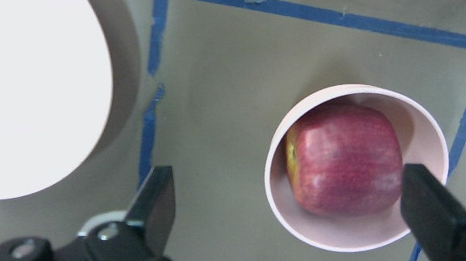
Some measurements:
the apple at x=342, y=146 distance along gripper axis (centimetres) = 6
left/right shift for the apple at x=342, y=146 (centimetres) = right: 4
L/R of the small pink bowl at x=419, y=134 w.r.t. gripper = right
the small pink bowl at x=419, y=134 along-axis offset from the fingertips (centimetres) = 10
